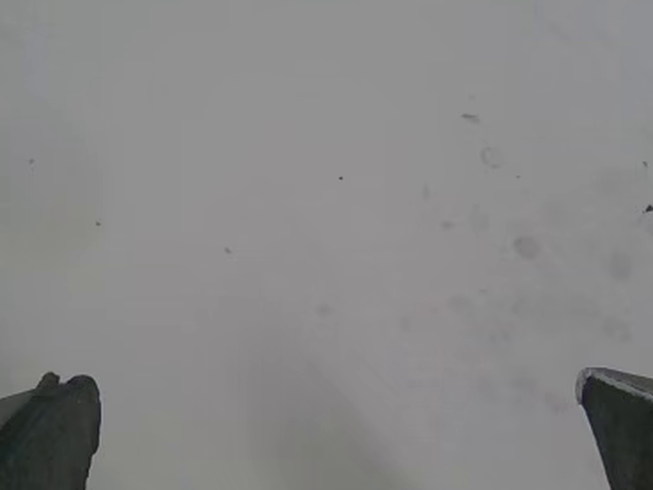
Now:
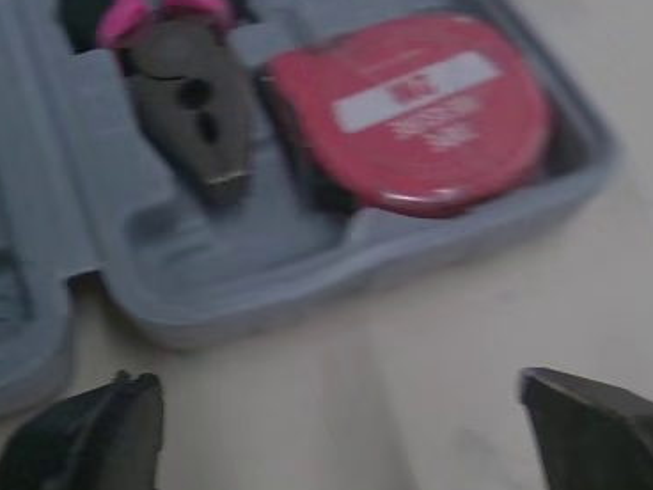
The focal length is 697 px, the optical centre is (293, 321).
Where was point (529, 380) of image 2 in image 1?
on the gripper
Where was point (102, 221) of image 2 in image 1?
out of view
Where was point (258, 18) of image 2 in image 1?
out of view
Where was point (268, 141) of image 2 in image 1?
out of view
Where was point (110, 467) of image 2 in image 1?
on the gripper
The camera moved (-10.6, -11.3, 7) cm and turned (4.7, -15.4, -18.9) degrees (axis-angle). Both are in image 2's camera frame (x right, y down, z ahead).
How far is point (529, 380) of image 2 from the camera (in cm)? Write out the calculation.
Match in image 1: it moves with the camera, so can't triangulate
Estimated depth ~ 10.2 cm
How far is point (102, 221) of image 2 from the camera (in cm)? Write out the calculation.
Match in image 1: out of view, so can't triangulate
Estimated depth ~ 15.1 cm
